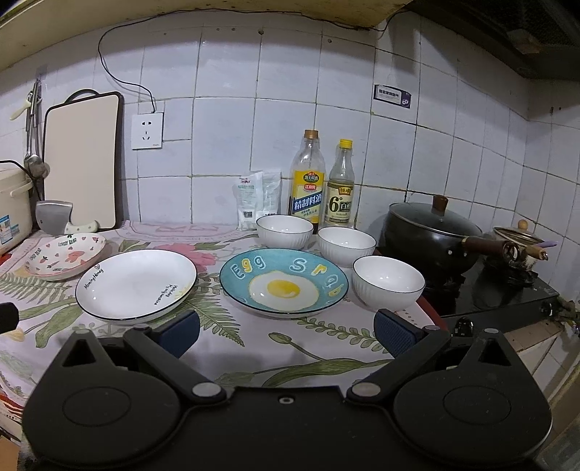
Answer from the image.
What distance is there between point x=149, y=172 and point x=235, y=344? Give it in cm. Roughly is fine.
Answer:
53 cm.
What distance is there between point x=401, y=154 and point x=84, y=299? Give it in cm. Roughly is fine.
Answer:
81 cm.
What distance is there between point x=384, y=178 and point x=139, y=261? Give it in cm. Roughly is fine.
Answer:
65 cm.
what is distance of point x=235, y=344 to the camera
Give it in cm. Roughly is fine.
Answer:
32 cm.
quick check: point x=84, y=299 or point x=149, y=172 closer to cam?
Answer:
Point x=84, y=299.
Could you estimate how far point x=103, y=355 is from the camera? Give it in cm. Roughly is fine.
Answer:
6 cm.
